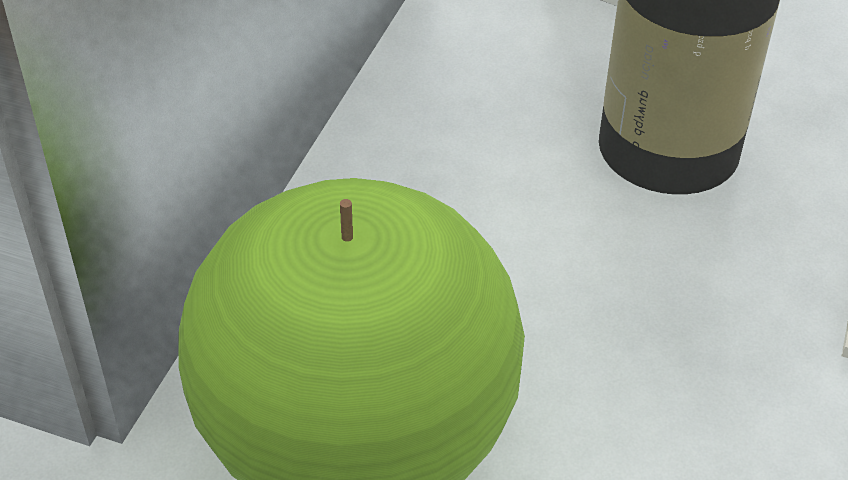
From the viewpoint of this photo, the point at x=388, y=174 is 0.398 m away.
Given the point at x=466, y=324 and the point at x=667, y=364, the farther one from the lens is the point at x=667, y=364.
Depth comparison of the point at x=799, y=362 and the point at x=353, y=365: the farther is the point at x=799, y=362.
